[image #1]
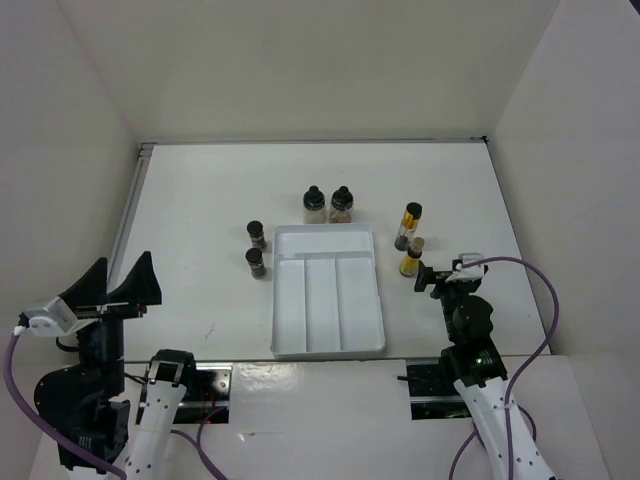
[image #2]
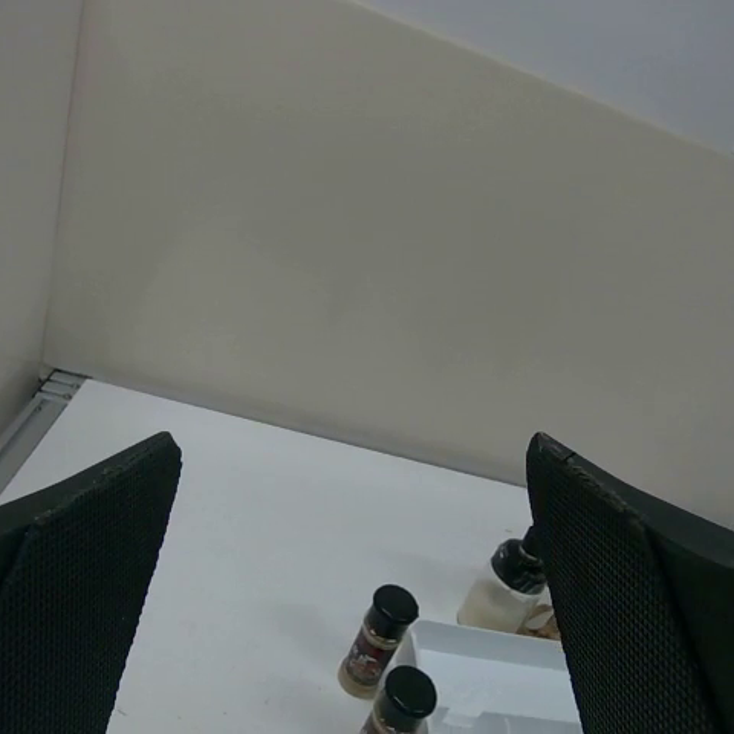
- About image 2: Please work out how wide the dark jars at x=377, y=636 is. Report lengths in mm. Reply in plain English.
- The breadth of the dark jars at x=377, y=636 is about 36 millimetres.
